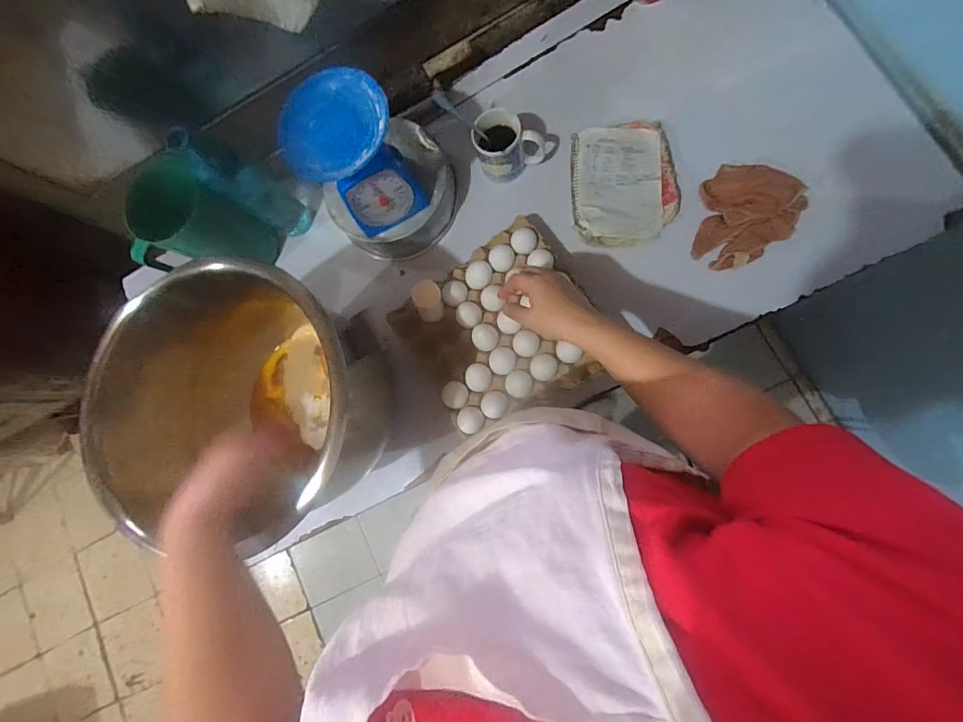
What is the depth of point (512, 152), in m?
0.668
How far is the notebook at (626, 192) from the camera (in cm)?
69.6
